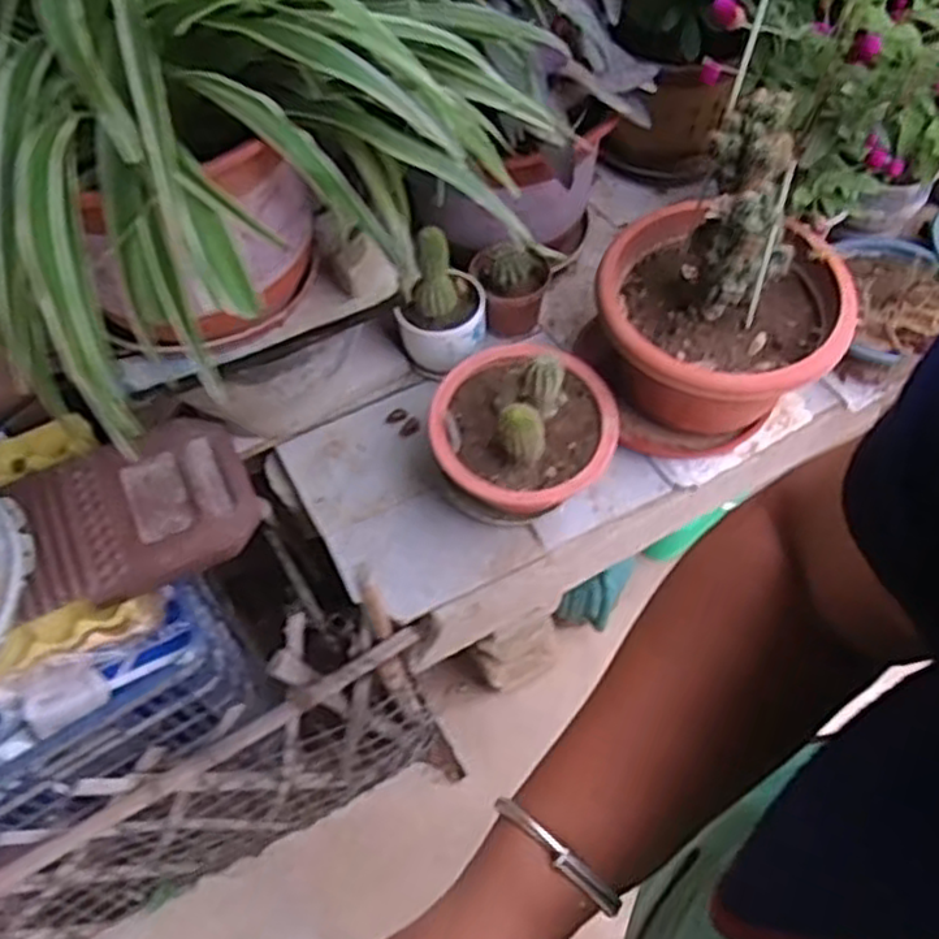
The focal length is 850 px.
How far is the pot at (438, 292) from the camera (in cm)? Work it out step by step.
Opposite edges: (437, 228), (438, 376)
Real span ≈ 18.1 cm
Span in pixels = √((438 − 437)² + (376 − 228)²) = 148 px
Depth = focal length × real span ÷ span in pixels = 850 × 18.1 ÷ 148 = 104.0 cm
